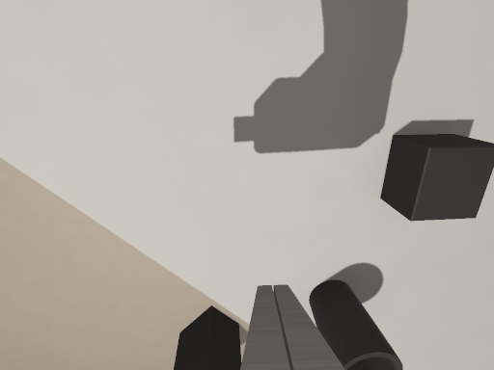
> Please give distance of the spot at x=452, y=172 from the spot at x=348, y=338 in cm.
around 15 centimeters
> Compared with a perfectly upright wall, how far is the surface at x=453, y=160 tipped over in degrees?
around 90°
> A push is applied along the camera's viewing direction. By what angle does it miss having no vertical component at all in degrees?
around 68°
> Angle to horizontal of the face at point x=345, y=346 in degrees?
around 88°
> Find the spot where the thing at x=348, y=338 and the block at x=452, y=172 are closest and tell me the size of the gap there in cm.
around 9 centimeters
